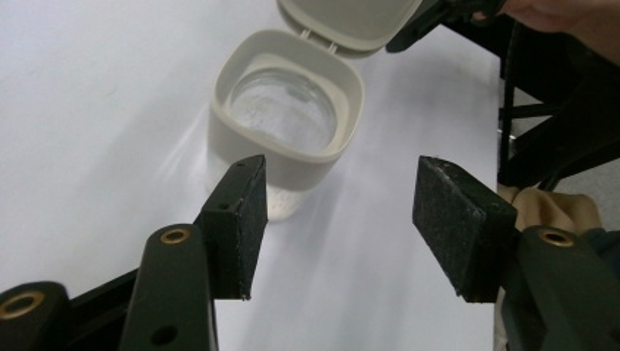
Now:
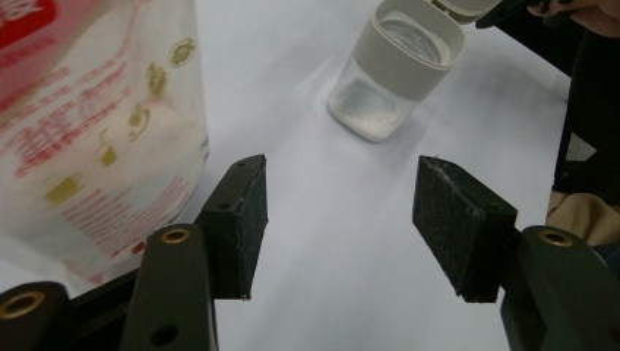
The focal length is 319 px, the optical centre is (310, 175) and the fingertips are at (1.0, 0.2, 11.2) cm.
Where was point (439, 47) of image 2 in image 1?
[332, 96]
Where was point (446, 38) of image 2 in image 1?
[339, 82]
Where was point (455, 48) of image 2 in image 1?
[353, 95]
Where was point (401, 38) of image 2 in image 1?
[281, 83]
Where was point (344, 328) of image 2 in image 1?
out of view
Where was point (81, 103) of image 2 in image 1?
out of view
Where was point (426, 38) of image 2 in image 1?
[313, 84]
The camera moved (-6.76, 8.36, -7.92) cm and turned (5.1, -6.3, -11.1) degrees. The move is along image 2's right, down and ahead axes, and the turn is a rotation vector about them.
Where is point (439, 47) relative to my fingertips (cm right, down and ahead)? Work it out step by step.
In image 1: (332, 96)
Lens distortion: small
Corrected for the turn = (332, 96) rotated by (-5.1, 6.3, 11.1) degrees = (379, 133)
Parallax in y = 133 - 47 = 86 px
Pixels from centre = 133 - 175 = -42 px
Depth = (focal length * move down - pixels from centre * move ahead) / parallax = (319 * 8.36 - (-42) * (-7.92)) / 86 = (2666.84 - 332.64) / 86 = 2334.2 / 86 = 27.1 cm
Right of the camera = (x - centre x) * depth / focal length = (439 - 310) * 27.1 / 319 = 11.0 cm
Down from the camera = (y - centre y) * depth / focal length = (47 - 175) * 27.1 / 319 = -10.9 cm
Offset = (right, down, depth) - fingertips = (11.0, -10.9, 27.1) - (1.0, 0.2, 11.2) = (10.0, -11.1, 15.9) cm
If I closed now, would that point be between the fingertips? no
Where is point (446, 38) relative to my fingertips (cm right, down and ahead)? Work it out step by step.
In image 1: (339, 82)
Lens distortion: small
Corrected for the turn = (339, 82) rotated by (-5.1, 6.3, 11.1) degrees = (388, 121)
Parallax in y = 121 - 38 = 83 px
Pixels from centre = 121 - 175 = -54 px
Depth = (focal length * move down - pixels from centre * move ahead) / parallax = (319 * 8.36 - (-54) * (-7.92)) / 83 = (2666.84 - 427.68) / 83 = 2239.16 / 83 = 27.0 cm
Right of the camera: about 11.7 cm
Down from the camera: about -11.7 cm
Offset = (right, down, depth) - fingertips = (11.7, -11.7, 27.0) - (1.0, 0.2, 11.2) = (10.7, -11.9, 15.8) cm
If I closed now, would that point be between the fingertips? no
